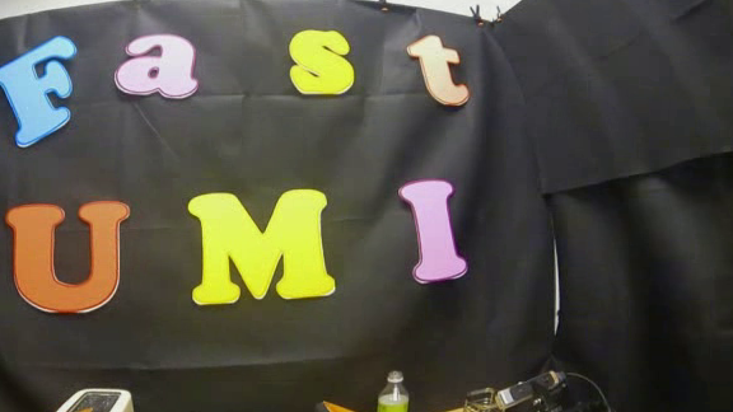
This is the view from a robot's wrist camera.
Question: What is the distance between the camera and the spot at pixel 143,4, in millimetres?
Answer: 968 millimetres

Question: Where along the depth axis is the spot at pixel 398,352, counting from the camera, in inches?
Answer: 37.0 inches

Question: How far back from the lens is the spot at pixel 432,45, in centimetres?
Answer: 125.5 centimetres

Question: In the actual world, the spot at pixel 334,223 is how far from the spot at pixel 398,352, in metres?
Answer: 0.396 metres

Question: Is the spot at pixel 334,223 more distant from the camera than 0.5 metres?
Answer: yes

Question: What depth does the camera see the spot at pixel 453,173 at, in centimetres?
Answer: 111.8 centimetres

